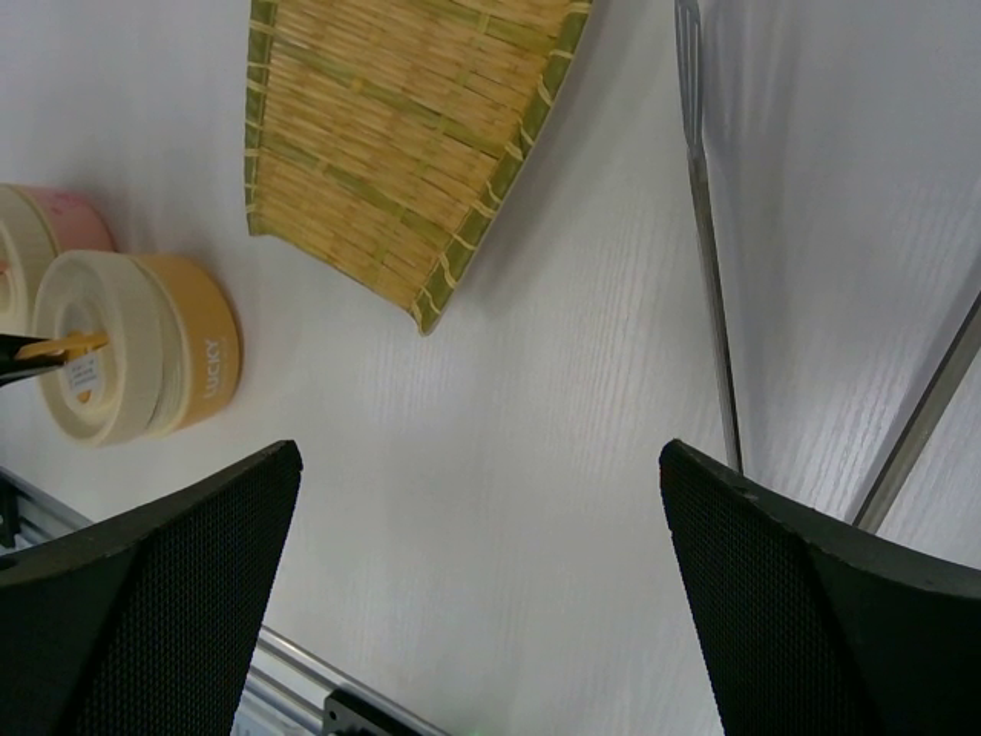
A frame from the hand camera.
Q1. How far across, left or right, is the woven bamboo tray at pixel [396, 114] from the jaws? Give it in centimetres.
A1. 4.0 centimetres to the left

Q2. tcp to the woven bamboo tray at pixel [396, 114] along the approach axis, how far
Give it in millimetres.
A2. 195 millimetres

